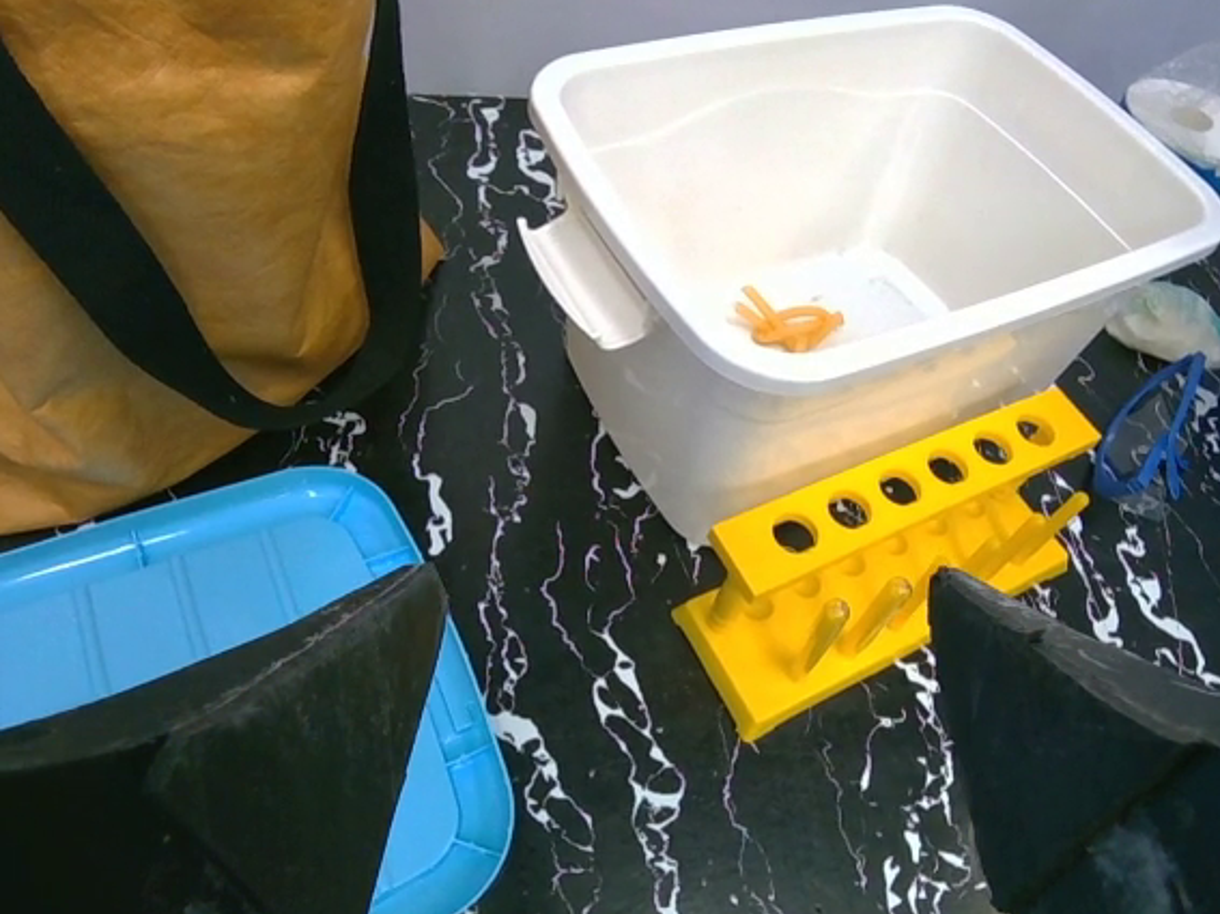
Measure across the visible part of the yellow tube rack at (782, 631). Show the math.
True span ≈ 24.4 cm
Opposite edges: (697, 653), (1098, 435)
Span in pixels = √((1098 − 697)² + (653 − 435)²) = 456 px
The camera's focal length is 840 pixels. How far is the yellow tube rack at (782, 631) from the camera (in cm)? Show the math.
Depth = focal length × true span / span in pixels = 840 × 24.4 / 456 = 44.9 cm
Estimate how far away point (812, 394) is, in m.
0.360
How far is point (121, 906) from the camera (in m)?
0.067
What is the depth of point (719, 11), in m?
0.673
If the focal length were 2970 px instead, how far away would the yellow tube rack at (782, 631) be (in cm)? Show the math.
Depth = focal length × true span / span in pixels = 2970 × 24.4 / 456 = 158.9 cm
